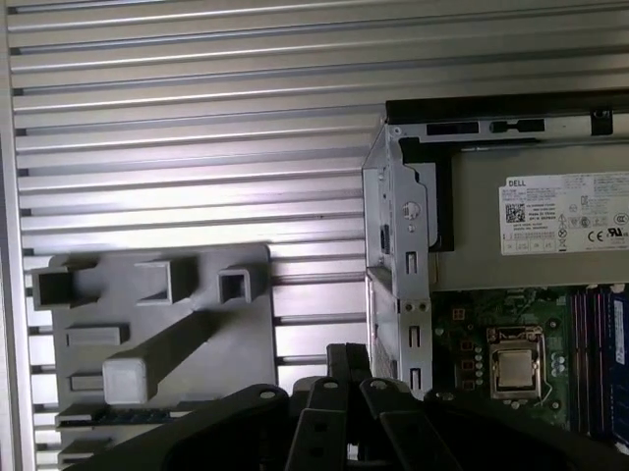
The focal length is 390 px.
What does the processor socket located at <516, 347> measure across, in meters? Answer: 0.048
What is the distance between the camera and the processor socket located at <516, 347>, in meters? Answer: 0.350
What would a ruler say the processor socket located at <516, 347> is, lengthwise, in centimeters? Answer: 6.8
